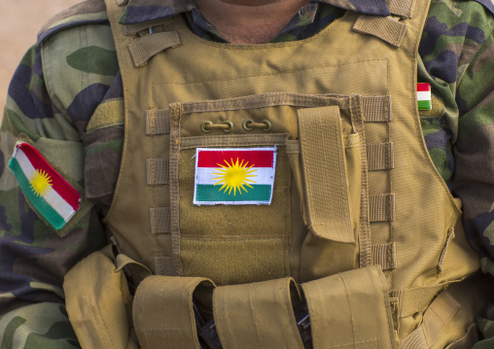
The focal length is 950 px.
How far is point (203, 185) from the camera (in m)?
0.984
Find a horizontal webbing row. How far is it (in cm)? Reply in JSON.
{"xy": [270, 99], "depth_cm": 97.3}
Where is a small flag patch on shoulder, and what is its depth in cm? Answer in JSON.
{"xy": [44, 186], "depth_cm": 105.2}
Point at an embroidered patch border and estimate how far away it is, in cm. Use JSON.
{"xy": [234, 176], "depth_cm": 97.9}
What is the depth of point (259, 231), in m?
0.980
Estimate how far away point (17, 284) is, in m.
1.066
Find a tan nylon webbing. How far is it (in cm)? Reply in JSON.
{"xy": [325, 173], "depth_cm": 94.2}
